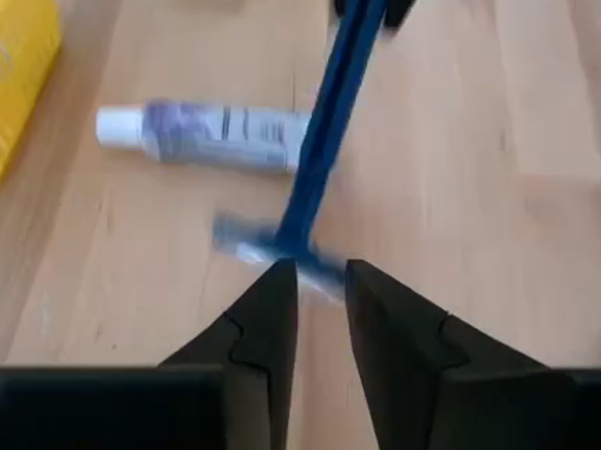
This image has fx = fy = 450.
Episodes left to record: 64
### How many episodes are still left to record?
64 episodes

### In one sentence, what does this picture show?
A black two-fingered gripper is near a blue razor-like object, with a white and purple tube lying on the wooden surface behind it.

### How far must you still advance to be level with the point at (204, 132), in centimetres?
For the fingertips to be even with the point at (204, 132), the arm must advance 9.0 cm.

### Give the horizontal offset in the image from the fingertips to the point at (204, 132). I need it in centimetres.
The left-right offset of the point at (204, 132) with respect to the end effector is 4.3 cm left.

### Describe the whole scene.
A blue, T-shaped object that looks like a disposable razor is seen just beyond a pair of black gripper fingers. Behind it, a white and purple tube with a white cap lies on a light wooden surface. Part of something yellow shows at the upper left.

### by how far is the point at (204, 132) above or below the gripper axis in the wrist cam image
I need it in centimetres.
Aligning the fingers with the point at (204, 132), as seen in the wrist camera, takes a vertical move of 2.0 cm up.

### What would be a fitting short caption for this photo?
Blue razor above a wooden table

